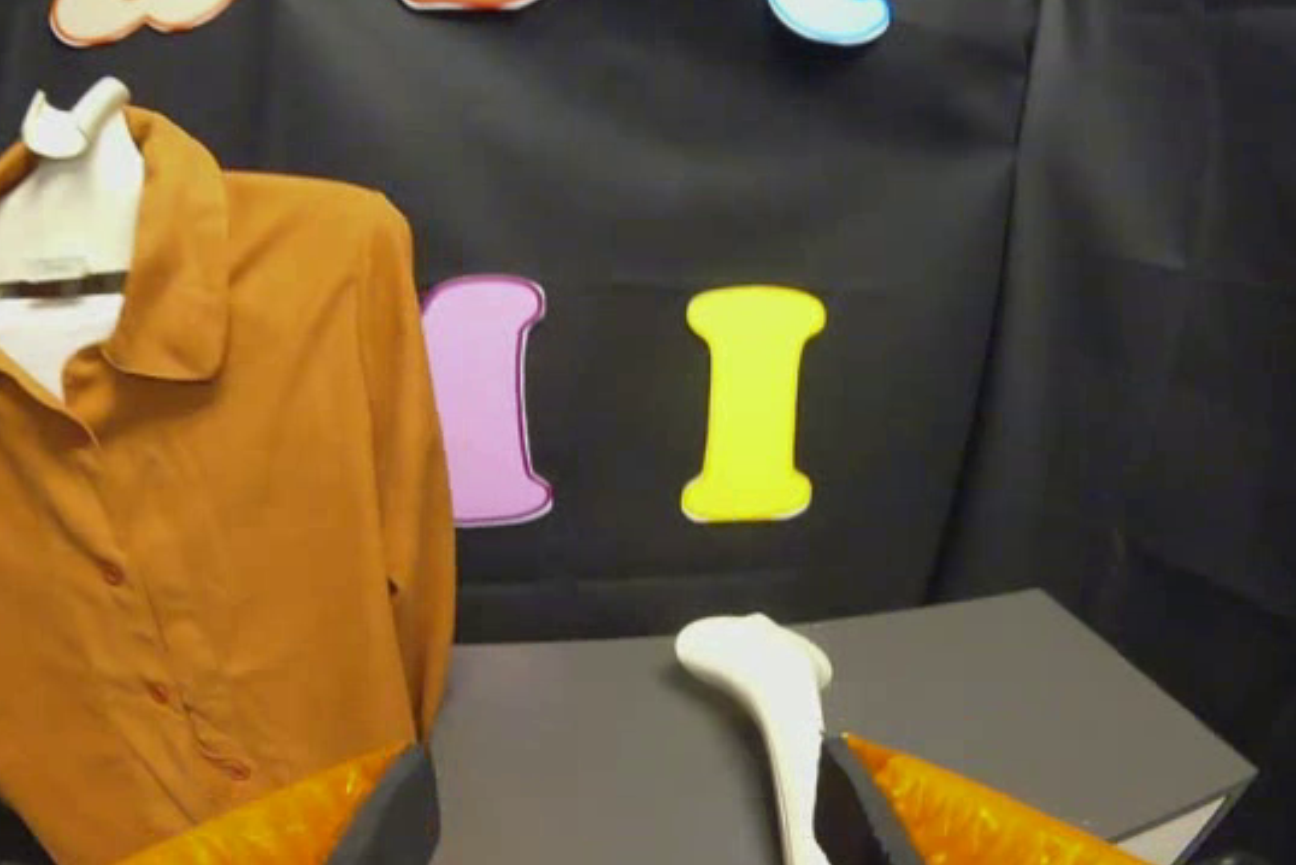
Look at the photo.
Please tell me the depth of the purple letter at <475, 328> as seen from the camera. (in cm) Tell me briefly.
83.0 cm from the camera.
